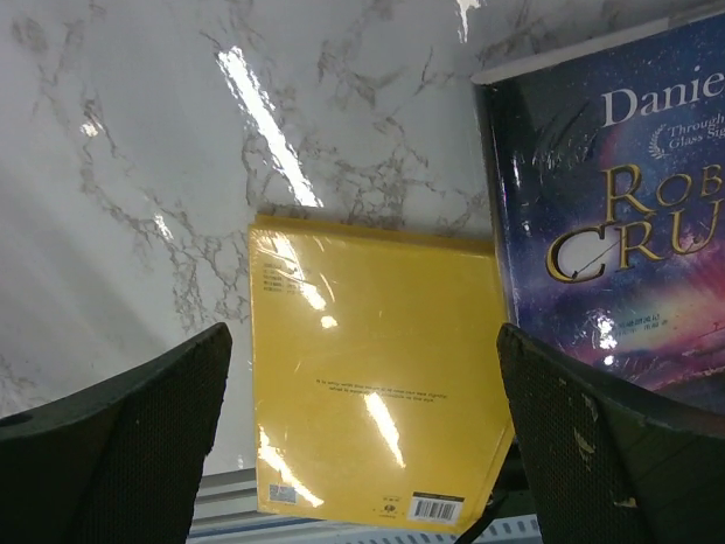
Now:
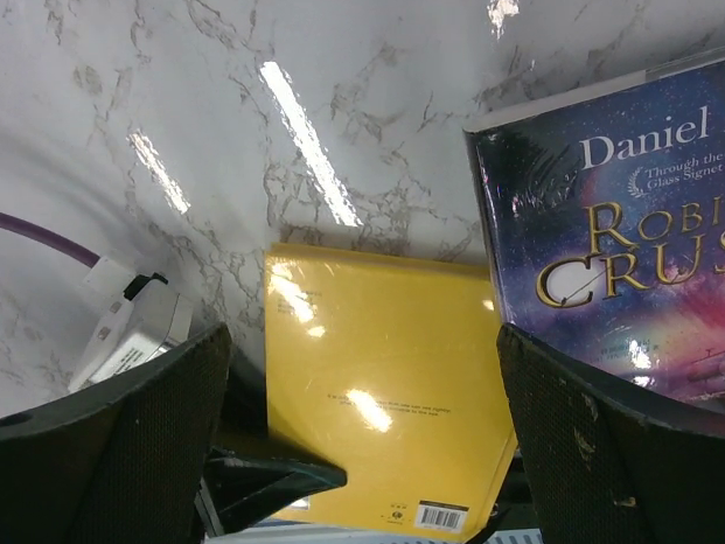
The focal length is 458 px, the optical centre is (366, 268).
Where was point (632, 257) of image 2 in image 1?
[648, 225]
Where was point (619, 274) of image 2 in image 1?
[633, 245]
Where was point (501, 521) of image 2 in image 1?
[497, 510]
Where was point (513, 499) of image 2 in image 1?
[509, 486]
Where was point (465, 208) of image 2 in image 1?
[465, 179]
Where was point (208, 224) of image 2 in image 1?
[179, 205]
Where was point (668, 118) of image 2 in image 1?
[696, 68]
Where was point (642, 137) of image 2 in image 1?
[668, 90]
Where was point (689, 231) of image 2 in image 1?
[708, 196]
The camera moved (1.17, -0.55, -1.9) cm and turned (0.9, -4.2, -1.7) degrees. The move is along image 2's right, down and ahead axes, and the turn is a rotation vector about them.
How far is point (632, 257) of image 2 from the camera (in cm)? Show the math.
Same point in image 1: (648, 225)
Lens distortion: small
Without the rotation = (648, 225) rotated by (-0.9, 4.2, 1.7) degrees = (697, 240)
Parallax in x = 697 - 632 = 65 px
Pixels from centre = 697 - 366 = 331 px
Depth = (focal length × move right - pixels from centre × move ahead) / parallax = (458 × 1.17 - 331 × (-1.9)) / 65 = (535.86 - (-628.9)) / 65 = 1164.76 / 65 = 17.9 cm
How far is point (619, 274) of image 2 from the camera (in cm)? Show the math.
Same point in image 1: (633, 245)
Lens distortion: small
Without the rotation = (633, 245) rotated by (-0.9, 4.2, 1.7) degrees = (680, 260)
Parallax in x = 680 - 619 = 61 px
Pixels from centre = 680 - 366 = 314 px
Depth = (focal length × move right - pixels from centre × move ahead) / parallax = (458 × 1.17 - 314 × (-1.9)) / 61 = (535.86 - (-596.6)) / 61 = 1132.46 / 61 = 18.6 cm
